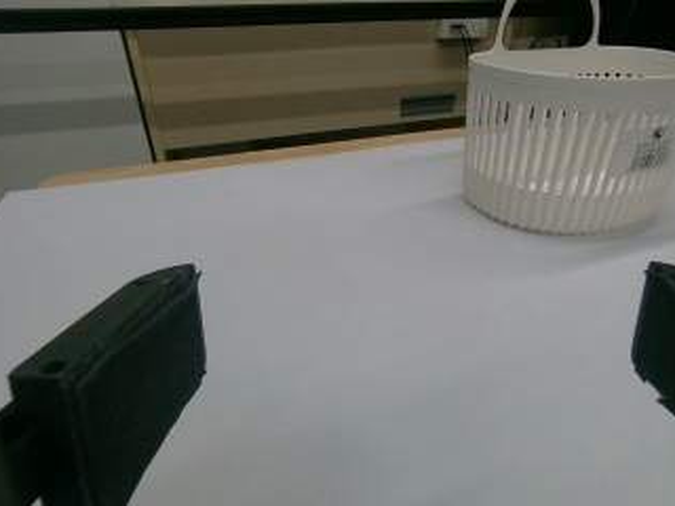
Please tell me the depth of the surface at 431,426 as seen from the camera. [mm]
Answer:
About 172 mm.
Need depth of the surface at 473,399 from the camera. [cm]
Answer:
I'd estimate 18.2 cm.
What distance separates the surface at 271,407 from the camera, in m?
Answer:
Roughly 0.184 m from the viewpoint.
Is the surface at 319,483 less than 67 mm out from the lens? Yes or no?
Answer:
no
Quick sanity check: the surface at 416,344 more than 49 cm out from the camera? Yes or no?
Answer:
no
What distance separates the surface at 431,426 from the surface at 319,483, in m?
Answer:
0.047 m
